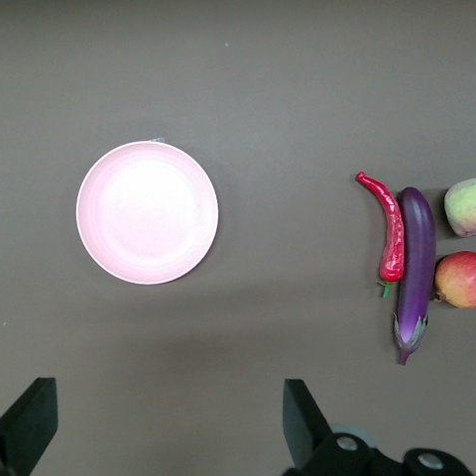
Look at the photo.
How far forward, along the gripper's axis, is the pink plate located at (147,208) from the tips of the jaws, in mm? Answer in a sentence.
The forward offset of the pink plate located at (147,208) from the gripper's fingertips along the tool axis is 391 millimeters.
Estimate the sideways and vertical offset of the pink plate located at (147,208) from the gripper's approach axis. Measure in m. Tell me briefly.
Shift 0.059 meters to the left and 0.076 meters up.
